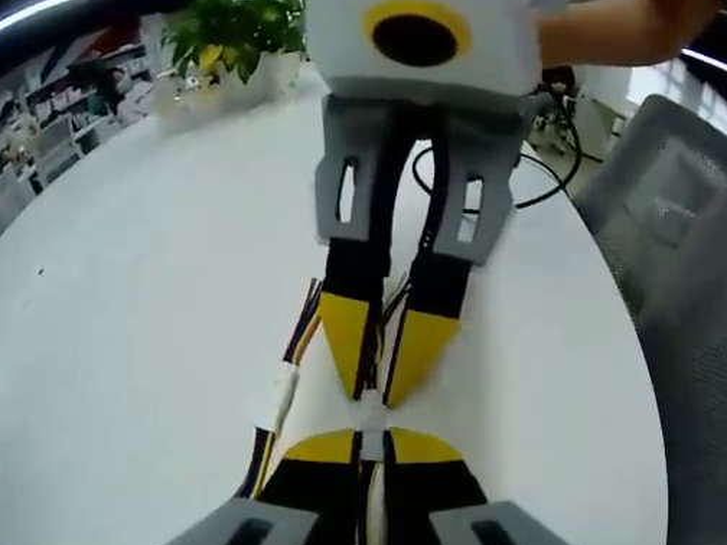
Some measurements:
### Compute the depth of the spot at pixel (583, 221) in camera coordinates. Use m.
0.260

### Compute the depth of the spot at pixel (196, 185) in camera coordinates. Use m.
0.300

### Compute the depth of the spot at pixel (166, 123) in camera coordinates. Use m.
0.527

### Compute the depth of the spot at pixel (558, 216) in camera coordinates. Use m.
0.247

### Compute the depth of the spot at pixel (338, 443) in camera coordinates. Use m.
0.089

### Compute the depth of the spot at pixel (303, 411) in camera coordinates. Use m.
0.129

